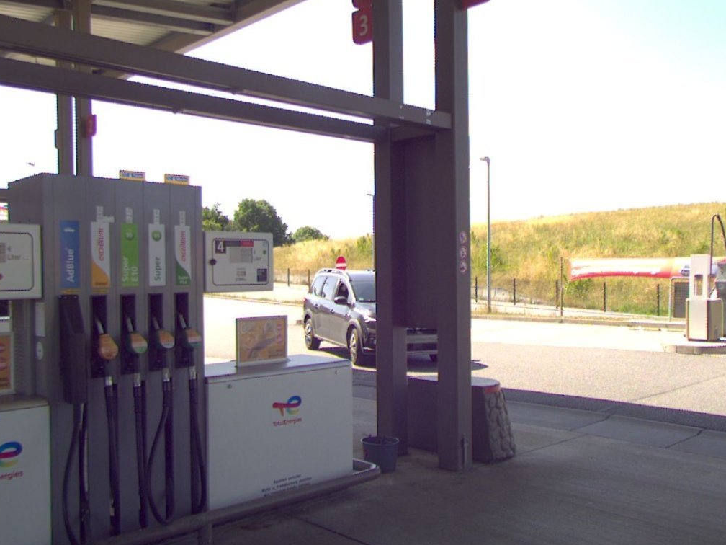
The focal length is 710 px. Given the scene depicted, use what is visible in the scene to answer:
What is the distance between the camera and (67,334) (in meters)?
3.59

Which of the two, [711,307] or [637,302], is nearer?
[711,307]

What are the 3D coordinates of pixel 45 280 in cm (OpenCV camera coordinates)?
(-160, 4, 357)

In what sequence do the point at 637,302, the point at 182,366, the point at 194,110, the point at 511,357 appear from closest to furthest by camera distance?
the point at 182,366 → the point at 194,110 → the point at 511,357 → the point at 637,302

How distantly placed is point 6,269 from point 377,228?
331 centimetres

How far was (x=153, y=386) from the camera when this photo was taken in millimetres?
9918

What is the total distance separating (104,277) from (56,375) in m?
0.55

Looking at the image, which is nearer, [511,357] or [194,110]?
[194,110]

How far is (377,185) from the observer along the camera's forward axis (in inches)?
243

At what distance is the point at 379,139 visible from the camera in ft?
20.0

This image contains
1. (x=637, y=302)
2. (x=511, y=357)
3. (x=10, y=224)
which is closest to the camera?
(x=10, y=224)

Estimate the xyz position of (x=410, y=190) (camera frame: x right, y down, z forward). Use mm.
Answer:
(409, -678, 6193)

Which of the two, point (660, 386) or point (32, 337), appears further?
point (660, 386)

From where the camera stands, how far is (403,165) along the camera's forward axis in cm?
615

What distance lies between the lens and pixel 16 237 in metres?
3.46

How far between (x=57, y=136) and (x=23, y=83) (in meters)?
7.72

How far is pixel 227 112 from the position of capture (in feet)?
16.2

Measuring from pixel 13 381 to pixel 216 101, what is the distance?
7.20 ft

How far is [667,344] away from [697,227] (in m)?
39.9

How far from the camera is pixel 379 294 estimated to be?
20.3 feet

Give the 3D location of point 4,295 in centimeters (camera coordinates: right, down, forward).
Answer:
(-174, 11, 343)

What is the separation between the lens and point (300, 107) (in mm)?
5179

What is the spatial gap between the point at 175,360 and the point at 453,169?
8.74 ft
